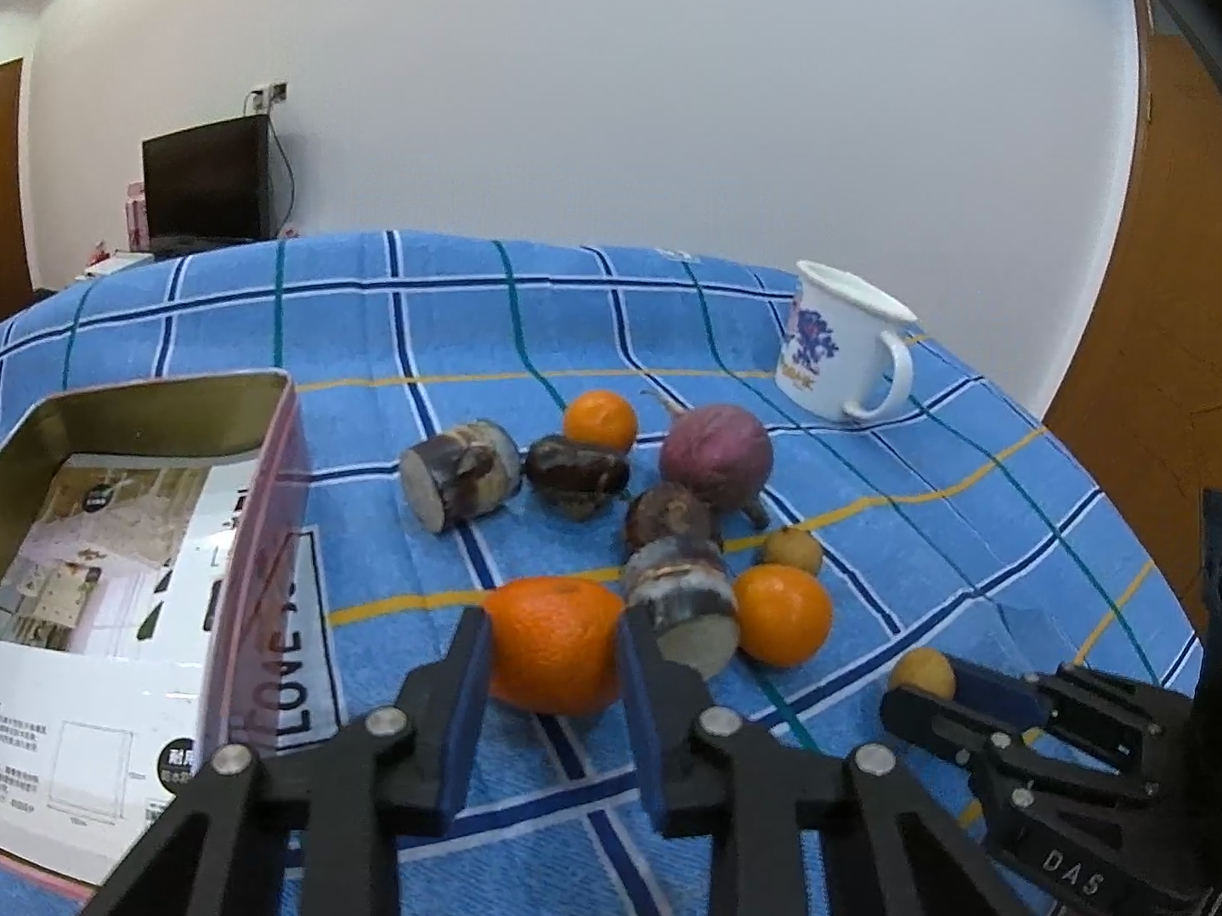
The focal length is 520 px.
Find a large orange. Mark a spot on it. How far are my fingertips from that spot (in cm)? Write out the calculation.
Where the fingertips would meet: pixel (553, 630), depth ≈ 13.1 cm
Large orange: pixel (551, 624), depth ≈ 12.5 cm
Forward = object depth − fingertip depth = 12.5 − 13.1 = -0.6 cm
Right of the fingertips ≈ 0.0 cm
Down from the fingertips ≈ -0.3 cm
Distance = √(forward² + right² + down²) = √((-0.6)² + 0.0² + (-0.3)²) = 0.7 cm
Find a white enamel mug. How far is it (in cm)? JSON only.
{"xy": [845, 329], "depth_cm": 29.5}
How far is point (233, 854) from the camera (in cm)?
4.6
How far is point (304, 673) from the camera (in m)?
0.14
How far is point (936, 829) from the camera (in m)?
0.05
